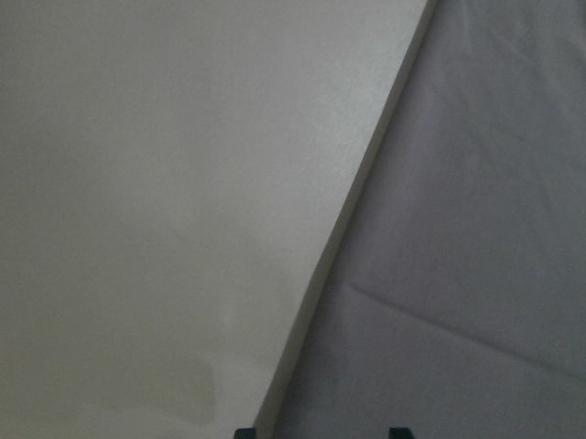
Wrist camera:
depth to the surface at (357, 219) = 212 millimetres
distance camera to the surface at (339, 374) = 201 millimetres
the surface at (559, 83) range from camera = 275 millimetres
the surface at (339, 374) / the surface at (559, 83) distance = 234 millimetres
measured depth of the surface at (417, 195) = 227 millimetres
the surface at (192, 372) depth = 174 millimetres
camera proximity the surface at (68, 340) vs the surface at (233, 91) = the surface at (68, 340)
